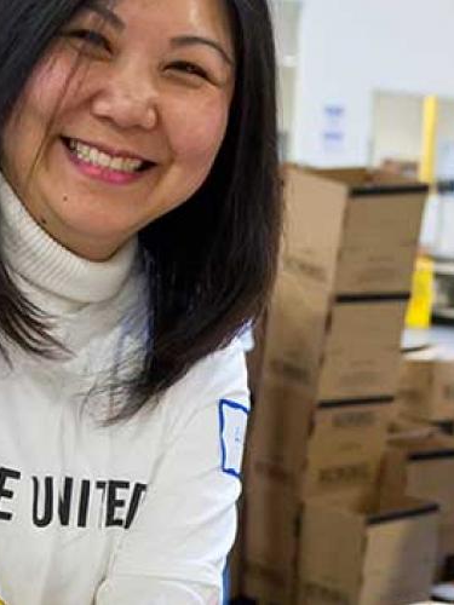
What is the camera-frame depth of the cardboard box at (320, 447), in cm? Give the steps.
Edges: (248, 440), (387, 440)
Real size across the view ≈ 32.7 cm
Size in the image = 387 - 248 = 139 px
Focal length ≈ 1330 px
Distance from the camera = focal length · real size / size in the image = 1330 · 32.7 / 139 = 312.9 cm
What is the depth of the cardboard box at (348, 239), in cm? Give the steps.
Edges: (285, 231), (422, 231)
Real size across the view ≈ 30.9 cm
Size in the image = 422 - 285 = 137 px
Distance from the camera = focal length · real size / size in the image = 1330 · 30.9 / 137 = 300.0 cm
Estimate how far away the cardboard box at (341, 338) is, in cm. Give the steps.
Edges: (259, 343), (403, 343)
Real size across the view ≈ 33.1 cm
Size in the image = 403 - 259 = 144 px
Distance from the camera = focal length · real size / size in the image = 1330 · 33.1 / 144 = 305.7 cm
